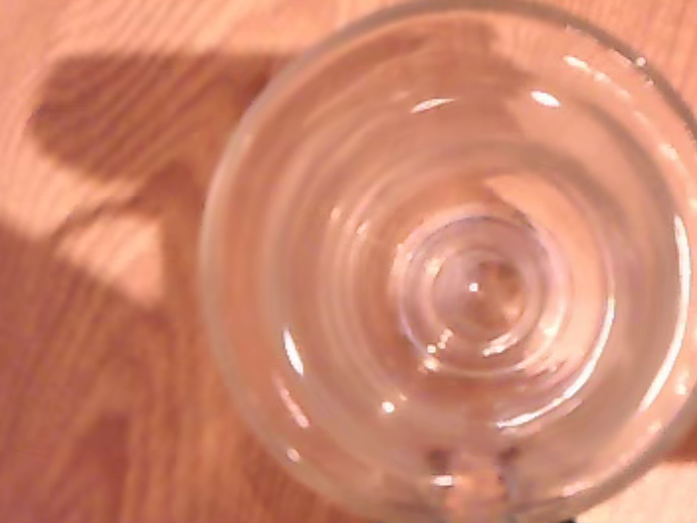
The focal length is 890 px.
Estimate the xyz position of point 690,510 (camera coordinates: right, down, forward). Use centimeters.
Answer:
(8.0, 5.9, 20.1)

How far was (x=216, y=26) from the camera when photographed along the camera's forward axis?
0.765 feet

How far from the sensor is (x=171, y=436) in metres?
0.226

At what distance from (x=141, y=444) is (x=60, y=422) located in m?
0.021

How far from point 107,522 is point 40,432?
0.092 feet

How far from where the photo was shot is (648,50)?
212mm

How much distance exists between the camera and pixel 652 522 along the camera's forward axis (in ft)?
0.664

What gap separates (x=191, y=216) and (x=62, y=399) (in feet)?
0.182

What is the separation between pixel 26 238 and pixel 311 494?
3.80 inches

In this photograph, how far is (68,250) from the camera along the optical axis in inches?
9.26

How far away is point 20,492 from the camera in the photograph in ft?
0.760

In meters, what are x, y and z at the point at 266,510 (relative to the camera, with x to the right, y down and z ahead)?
(-0.020, 0.061, 0.220)

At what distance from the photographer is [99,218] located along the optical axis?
0.769 ft

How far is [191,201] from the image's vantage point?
23.0 centimetres

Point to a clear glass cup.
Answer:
(470, 268)
